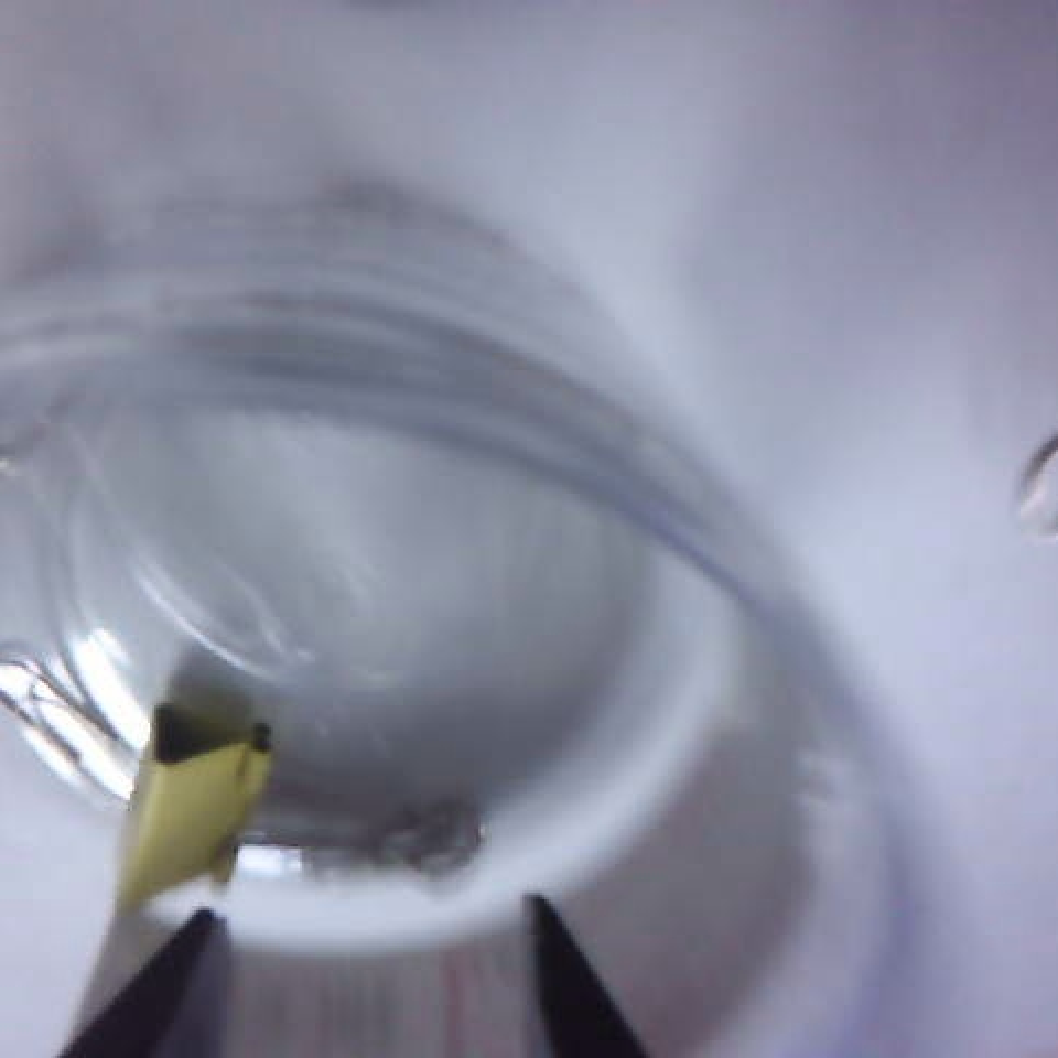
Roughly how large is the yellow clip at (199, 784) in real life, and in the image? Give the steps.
Actual size: about 2.3 cm
Opposite edges: (175, 883), (217, 717)
Size in the image = sqrt((217 - 175)^2 + (883 - 717)^2) = 171 px
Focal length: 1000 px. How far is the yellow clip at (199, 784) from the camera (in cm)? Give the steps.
Depth = focal length * actual size / size in the image = 1000 * 2.3 / 171 = 13.5 cm
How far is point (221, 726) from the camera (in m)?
0.134
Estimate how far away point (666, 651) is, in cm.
13.4
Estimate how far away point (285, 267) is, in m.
0.112
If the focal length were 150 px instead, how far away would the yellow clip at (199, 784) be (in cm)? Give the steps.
Depth = focal length * actual size / size in the image = 150 * 2.3 / 171 = 2.0 cm
